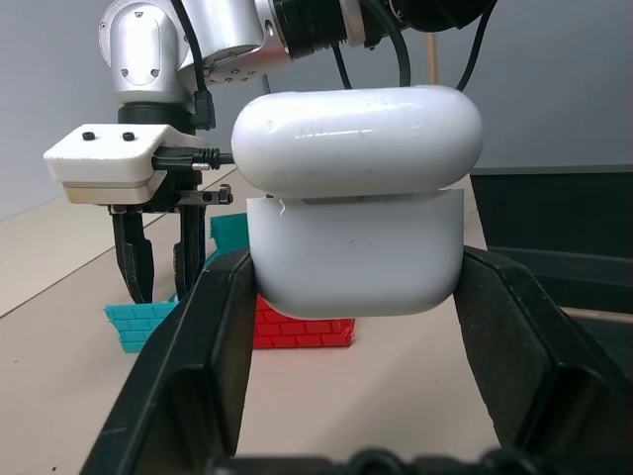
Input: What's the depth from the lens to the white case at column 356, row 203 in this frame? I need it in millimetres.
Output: 82 millimetres
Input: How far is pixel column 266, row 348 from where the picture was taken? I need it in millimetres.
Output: 218 millimetres
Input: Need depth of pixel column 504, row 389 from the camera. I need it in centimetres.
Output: 7 centimetres
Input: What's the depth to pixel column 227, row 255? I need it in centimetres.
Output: 9 centimetres
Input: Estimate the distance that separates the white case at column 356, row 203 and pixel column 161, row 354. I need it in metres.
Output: 0.05 metres
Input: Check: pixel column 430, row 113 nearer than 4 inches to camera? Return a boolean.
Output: true
